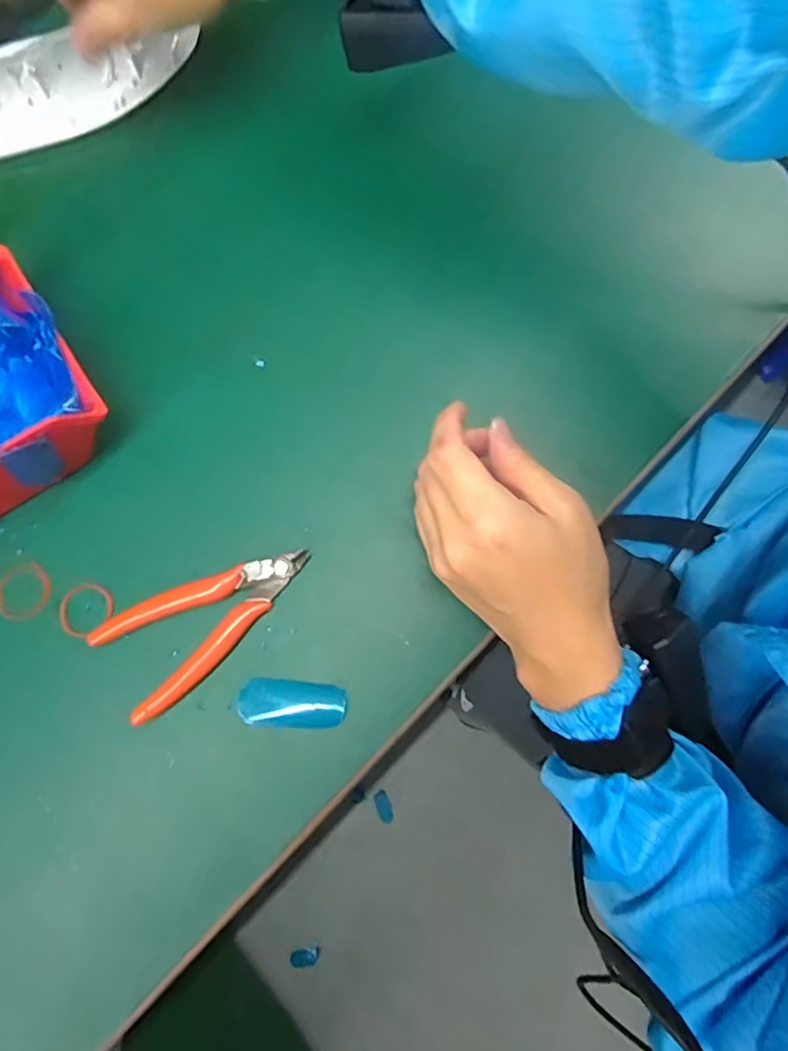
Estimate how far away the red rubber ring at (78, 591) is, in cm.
32.3
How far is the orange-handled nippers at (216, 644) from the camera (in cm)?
31.6
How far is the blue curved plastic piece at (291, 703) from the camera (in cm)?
31.4
